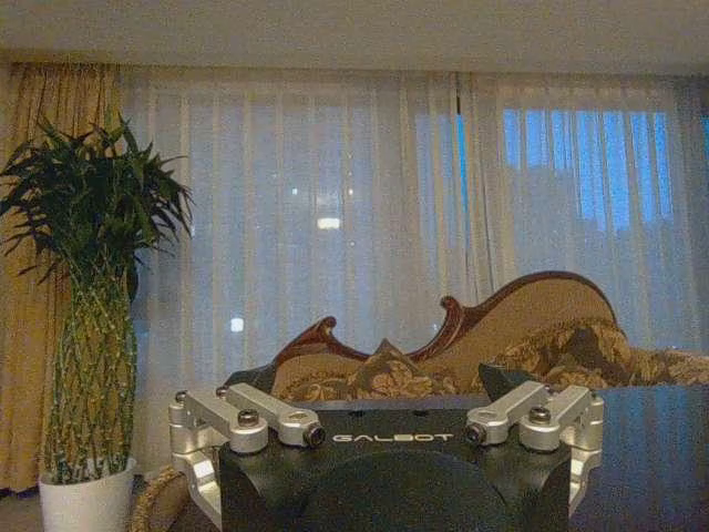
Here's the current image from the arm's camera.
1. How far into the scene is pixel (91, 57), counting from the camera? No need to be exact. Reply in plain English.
In camera coordinates, pixel (91, 57) has a depth of 235 centimeters.
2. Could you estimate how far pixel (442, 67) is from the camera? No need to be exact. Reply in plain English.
Pixel (442, 67) has a depth from the camera of 253 centimeters.
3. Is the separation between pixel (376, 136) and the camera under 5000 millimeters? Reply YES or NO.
YES
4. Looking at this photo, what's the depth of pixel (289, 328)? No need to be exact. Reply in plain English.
Pixel (289, 328) has a depth from the camera of 262 centimeters.
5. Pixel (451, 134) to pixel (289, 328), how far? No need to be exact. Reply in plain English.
The real-world distance between pixel (451, 134) and pixel (289, 328) is approximately 158 centimeters.
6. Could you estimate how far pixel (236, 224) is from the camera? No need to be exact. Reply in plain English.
Measured from the camera, pixel (236, 224) is 262 centimeters away.
